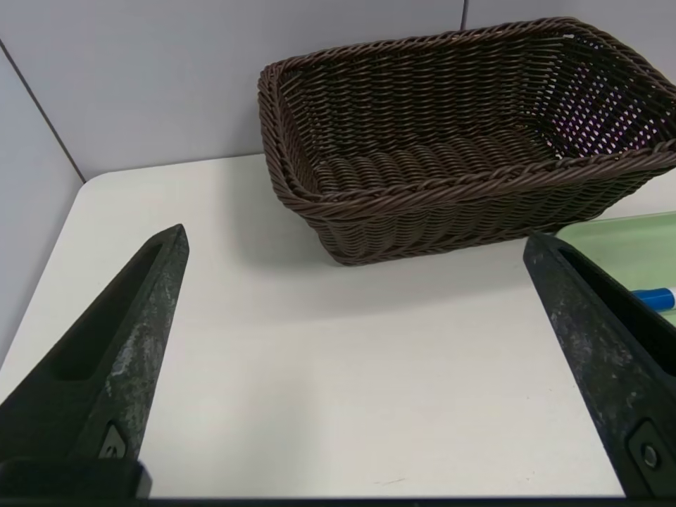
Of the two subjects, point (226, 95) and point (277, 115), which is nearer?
point (277, 115)

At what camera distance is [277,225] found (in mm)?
411

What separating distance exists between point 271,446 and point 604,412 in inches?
8.99

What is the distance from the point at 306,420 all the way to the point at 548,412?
15.0 centimetres

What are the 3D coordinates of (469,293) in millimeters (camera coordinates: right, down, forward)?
(99, 31, 346)

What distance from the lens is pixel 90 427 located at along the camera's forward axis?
65 millimetres

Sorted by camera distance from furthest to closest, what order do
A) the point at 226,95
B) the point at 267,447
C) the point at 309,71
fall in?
the point at 226,95
the point at 309,71
the point at 267,447

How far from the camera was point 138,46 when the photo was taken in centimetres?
39.1

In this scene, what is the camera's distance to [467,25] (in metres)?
0.41

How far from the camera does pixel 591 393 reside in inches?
3.72

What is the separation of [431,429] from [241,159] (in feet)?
1.09

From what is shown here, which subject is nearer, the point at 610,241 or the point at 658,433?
the point at 658,433

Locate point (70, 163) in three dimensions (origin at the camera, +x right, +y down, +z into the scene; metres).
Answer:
(-0.284, -0.095, 0.468)

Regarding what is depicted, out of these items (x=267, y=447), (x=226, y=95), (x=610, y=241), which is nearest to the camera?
(x=267, y=447)

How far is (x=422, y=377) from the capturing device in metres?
0.30

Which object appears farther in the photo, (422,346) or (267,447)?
(422,346)

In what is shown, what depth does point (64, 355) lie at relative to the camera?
0.07 metres

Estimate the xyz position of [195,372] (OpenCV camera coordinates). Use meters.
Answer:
(-0.101, 0.084, 0.316)

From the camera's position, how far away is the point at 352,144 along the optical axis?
447 millimetres

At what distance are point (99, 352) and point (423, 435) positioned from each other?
24.0 centimetres

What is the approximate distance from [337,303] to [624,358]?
0.889ft

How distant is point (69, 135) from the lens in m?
0.45
